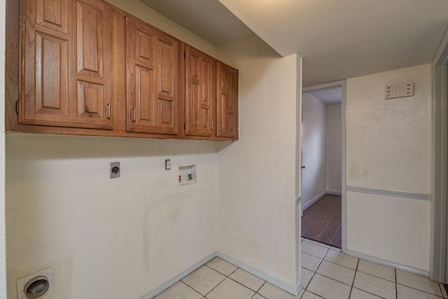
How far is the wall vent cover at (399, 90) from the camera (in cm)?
212.9
